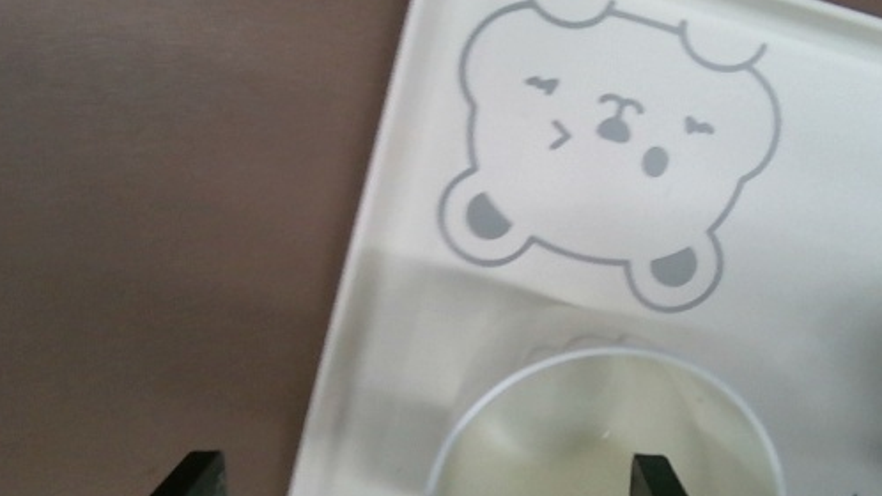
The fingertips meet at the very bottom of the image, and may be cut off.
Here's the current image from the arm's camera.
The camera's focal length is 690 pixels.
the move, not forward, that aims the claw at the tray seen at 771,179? 10.7cm to the right; 7.4cm up
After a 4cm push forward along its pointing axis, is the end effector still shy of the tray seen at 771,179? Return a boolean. true
